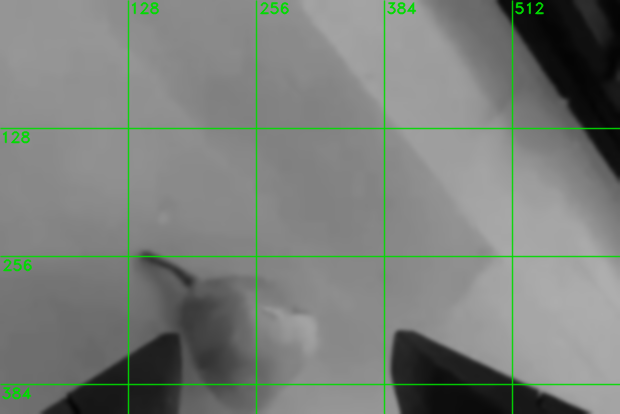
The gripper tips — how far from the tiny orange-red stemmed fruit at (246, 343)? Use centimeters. 1.2 centimeters.
